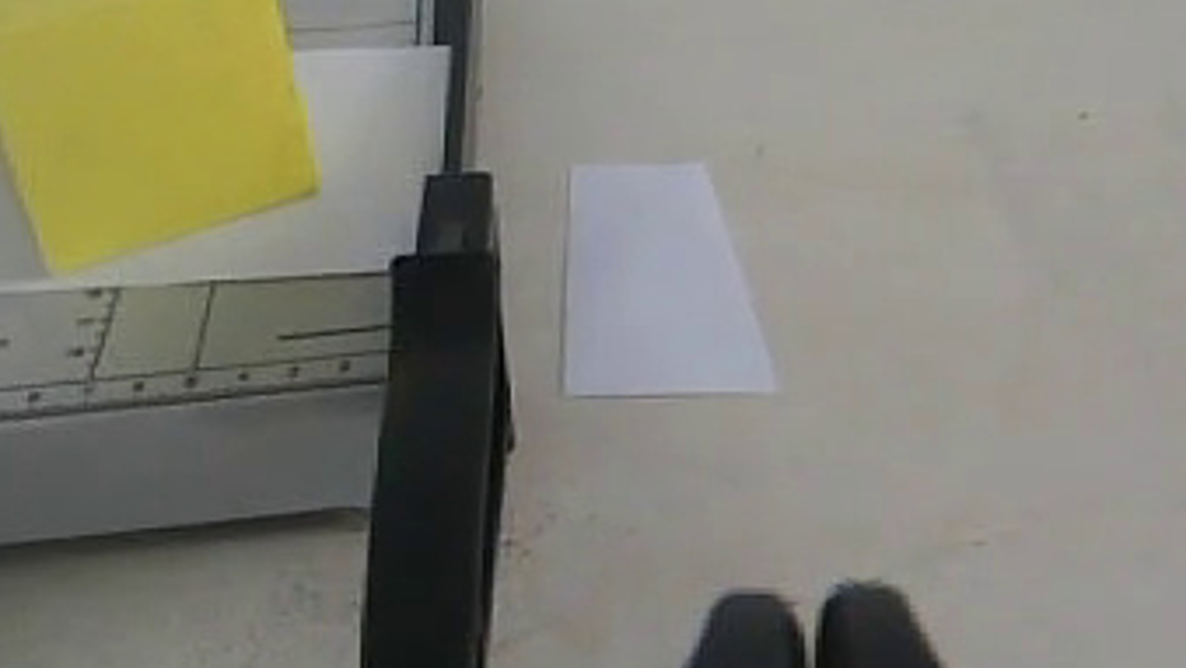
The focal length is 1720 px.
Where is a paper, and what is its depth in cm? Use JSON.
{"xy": [659, 306], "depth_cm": 42.4}
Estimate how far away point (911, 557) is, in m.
0.35
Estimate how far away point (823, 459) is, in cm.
37.9
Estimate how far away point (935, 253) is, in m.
0.44
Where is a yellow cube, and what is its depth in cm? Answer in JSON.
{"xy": [113, 8], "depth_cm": 35.6}
